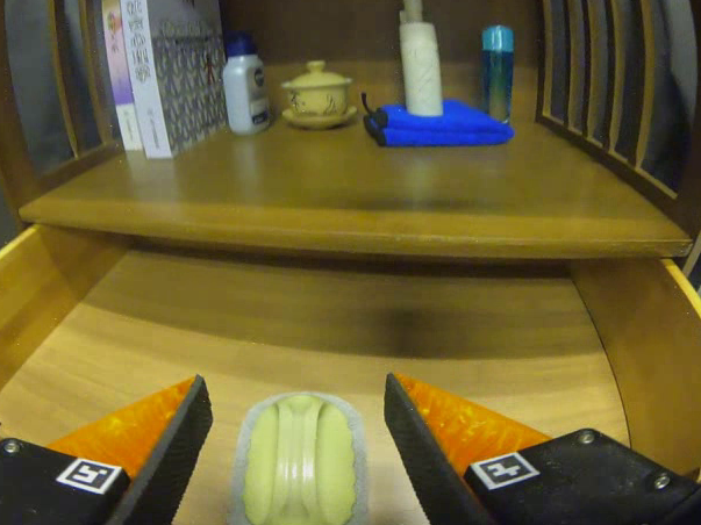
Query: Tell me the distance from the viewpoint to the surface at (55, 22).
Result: approximately 8.2 inches
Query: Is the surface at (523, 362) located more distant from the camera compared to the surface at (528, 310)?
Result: no
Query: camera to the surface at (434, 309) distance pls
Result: approximately 12.2 inches
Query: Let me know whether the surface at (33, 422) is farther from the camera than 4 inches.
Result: yes
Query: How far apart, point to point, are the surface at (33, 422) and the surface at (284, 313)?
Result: approximately 9.1 inches
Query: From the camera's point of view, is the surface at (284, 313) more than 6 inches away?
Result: yes
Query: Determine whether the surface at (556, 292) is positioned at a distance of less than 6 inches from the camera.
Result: no
